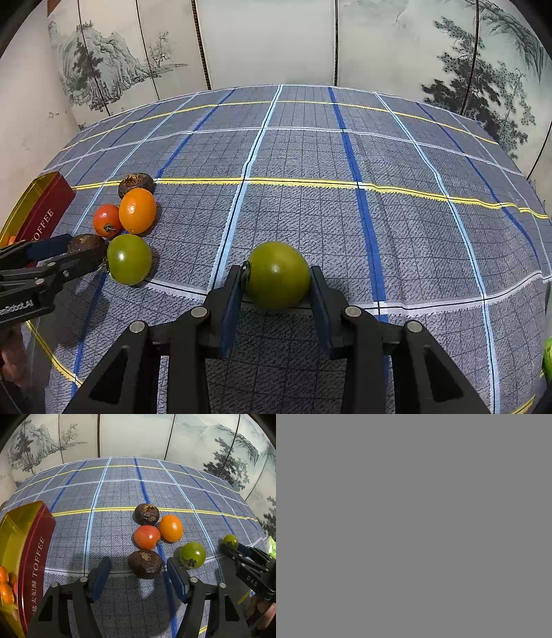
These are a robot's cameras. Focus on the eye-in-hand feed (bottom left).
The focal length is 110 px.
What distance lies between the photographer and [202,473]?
0.404 m

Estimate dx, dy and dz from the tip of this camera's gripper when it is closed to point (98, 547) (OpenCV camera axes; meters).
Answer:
(-0.055, -0.011, 0.007)

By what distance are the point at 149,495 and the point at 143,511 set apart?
7.8 cm

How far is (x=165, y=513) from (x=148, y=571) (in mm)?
120

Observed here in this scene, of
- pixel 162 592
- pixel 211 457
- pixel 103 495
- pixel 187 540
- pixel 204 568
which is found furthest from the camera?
pixel 211 457

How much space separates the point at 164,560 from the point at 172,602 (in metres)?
0.059

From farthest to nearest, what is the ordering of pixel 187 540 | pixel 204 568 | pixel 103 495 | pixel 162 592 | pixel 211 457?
pixel 211 457
pixel 103 495
pixel 187 540
pixel 204 568
pixel 162 592

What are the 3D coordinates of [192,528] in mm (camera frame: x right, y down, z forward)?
(101, -4, 177)

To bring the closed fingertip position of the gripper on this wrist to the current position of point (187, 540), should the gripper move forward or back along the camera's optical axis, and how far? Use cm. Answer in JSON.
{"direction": "forward", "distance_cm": 3.0}

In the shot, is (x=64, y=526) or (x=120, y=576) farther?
(x=64, y=526)

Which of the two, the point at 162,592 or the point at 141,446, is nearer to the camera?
the point at 162,592

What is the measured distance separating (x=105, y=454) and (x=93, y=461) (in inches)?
15.28

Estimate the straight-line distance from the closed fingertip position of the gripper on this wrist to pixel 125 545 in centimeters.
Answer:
2.6

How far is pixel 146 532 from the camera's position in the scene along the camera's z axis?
127mm

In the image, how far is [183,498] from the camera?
0.748 ft

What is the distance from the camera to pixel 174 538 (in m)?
0.138

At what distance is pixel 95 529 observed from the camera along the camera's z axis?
154 millimetres

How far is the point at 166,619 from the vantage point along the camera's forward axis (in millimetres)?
90

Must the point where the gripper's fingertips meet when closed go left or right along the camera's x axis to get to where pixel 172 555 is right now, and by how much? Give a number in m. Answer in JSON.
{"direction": "right", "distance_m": 0.048}

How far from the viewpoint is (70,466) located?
12.15 inches

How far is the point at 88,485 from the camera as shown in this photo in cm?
22.4

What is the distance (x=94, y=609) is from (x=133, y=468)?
1.173ft

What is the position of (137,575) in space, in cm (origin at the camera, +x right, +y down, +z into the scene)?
(0.0, 4.7, 10.5)

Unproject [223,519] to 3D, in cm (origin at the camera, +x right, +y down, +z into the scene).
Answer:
(22.3, -3.0, 21.0)

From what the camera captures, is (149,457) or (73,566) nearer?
(73,566)

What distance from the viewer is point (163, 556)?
0.139m

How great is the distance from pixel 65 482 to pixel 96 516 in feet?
0.622
